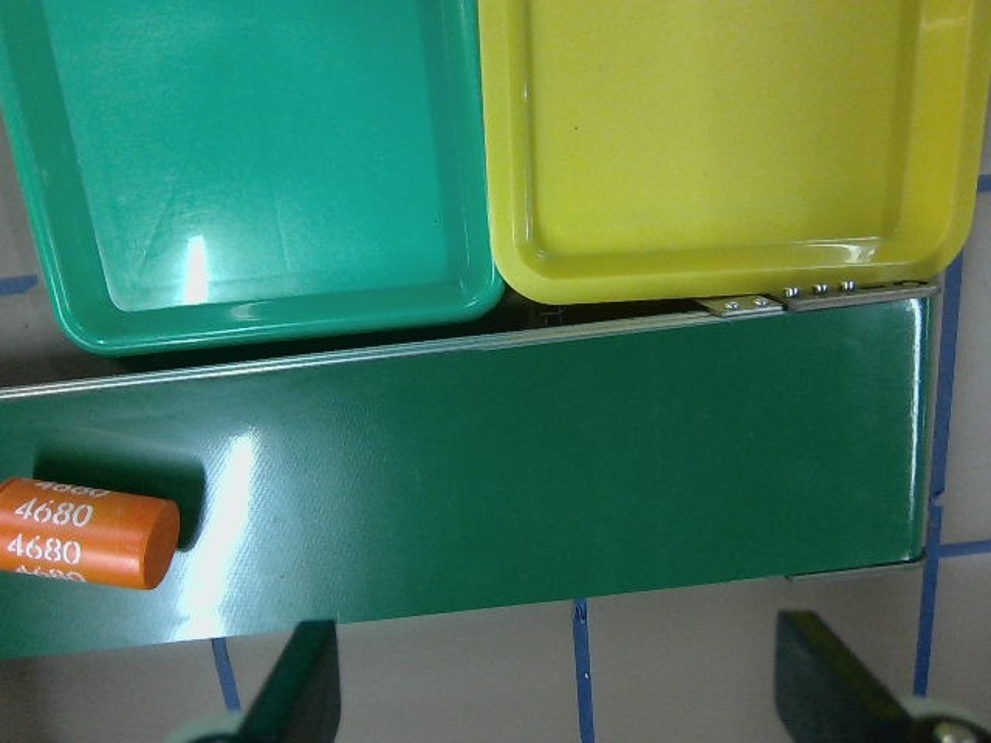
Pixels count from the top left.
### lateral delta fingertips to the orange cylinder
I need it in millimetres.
left: 222 mm

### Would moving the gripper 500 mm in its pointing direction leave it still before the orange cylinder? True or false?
false

